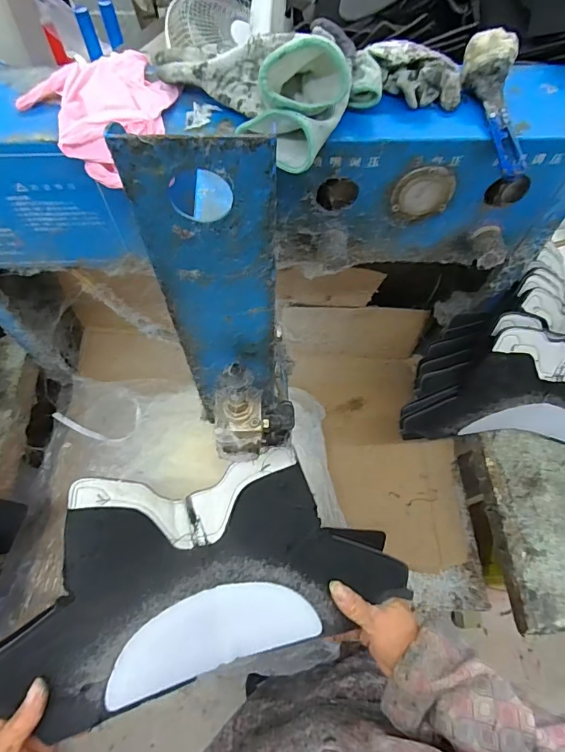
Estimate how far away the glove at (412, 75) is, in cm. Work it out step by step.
Edges: (353, 73), (461, 76)
Physical span ≈ 9.2 cm
Span in the image = √((461 - 353)² + (76 - 73)²) = 108 px
Focal length ≈ 430 px
Distance = focal length × physical span / span in the image = 430 × 9.2 / 108 = 36.6 cm
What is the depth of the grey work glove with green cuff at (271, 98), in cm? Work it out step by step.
Edges: (150, 71), (351, 71)
Physical span ≈ 16.3 cm
Span in the image = 351 - 150 = 201 px
Distance = focal length × physical span / span in the image = 430 × 16.3 / 201 = 34.9 cm
